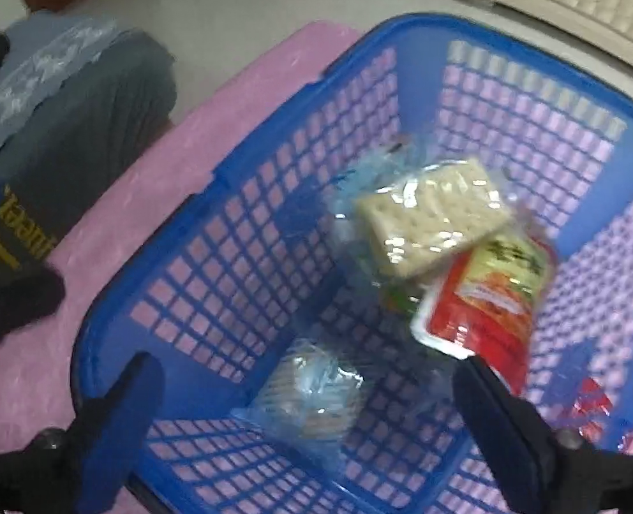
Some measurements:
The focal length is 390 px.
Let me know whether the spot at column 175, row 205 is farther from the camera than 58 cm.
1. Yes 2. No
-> 2
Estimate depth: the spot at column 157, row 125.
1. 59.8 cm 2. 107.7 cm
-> 1
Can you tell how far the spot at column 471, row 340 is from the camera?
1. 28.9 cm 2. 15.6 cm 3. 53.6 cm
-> 2
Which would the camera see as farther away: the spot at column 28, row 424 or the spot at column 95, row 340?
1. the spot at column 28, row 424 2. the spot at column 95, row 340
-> 1
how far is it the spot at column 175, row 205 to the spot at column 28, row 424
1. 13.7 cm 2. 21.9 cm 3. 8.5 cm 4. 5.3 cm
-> 2
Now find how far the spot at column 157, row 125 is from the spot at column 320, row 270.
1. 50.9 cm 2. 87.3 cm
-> 1
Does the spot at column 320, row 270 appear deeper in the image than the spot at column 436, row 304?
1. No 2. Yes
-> 2
